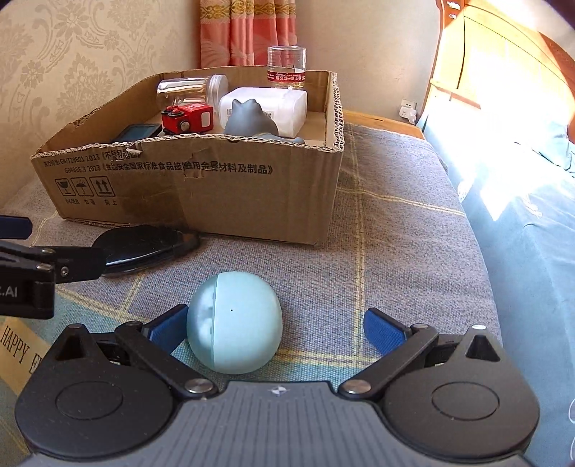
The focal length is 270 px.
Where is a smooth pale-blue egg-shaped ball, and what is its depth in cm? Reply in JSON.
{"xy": [234, 313], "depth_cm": 11.9}
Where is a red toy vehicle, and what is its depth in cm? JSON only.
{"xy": [190, 117], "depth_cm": 25.4}
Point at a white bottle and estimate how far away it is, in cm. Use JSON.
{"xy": [286, 106], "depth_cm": 23.4}
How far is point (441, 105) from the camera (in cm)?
87.8
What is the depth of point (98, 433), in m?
0.034
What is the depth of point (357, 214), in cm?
21.6
